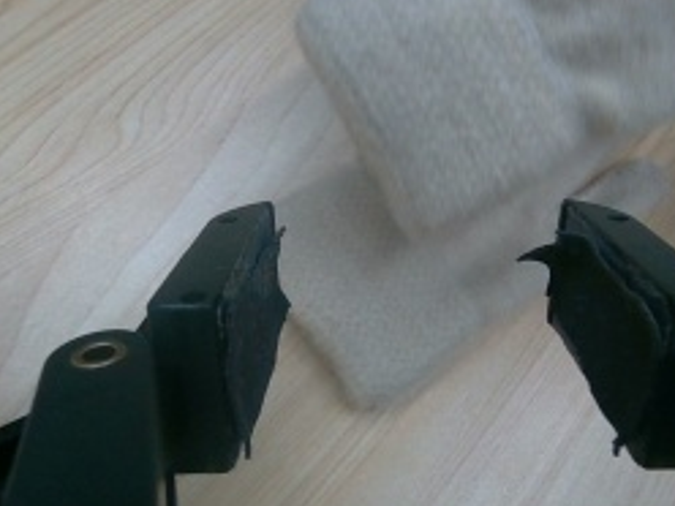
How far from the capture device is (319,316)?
0.20 m

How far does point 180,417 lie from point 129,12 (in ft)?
0.70

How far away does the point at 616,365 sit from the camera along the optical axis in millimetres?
86

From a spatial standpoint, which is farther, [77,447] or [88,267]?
[88,267]

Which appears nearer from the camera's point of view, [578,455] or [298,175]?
[578,455]

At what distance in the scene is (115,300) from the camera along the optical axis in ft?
0.65

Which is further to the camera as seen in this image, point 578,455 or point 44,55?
point 44,55

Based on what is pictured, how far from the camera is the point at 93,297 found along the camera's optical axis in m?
0.20

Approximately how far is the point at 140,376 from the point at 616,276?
0.07 metres

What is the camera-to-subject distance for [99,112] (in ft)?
0.74

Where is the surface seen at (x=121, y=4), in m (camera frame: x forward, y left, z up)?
(0.248, 0.088, 0.102)

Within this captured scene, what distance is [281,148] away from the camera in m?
0.23

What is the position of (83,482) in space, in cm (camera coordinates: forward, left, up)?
(5.7, 2.4, -2.2)

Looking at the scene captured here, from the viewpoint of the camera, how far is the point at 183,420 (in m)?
0.08

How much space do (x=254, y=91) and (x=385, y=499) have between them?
0.523 feet

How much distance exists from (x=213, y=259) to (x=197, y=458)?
1.12 inches

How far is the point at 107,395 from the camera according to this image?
0.224ft

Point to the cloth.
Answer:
(483,107)
